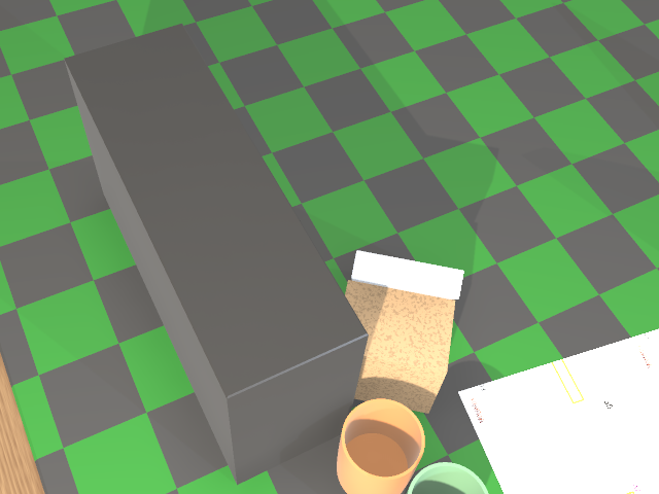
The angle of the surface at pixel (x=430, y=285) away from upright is 61°.
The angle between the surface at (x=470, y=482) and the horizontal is 89°.
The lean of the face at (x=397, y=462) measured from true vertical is 90°.
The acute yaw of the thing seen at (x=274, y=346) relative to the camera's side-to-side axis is 62°.
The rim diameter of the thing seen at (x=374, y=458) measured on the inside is 1.7 inches.
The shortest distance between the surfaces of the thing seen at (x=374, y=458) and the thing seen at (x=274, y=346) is 0.2 inches.
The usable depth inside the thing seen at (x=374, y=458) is 1.9 inches.
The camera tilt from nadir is 33°.
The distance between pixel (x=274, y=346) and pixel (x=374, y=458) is 5.7 inches.
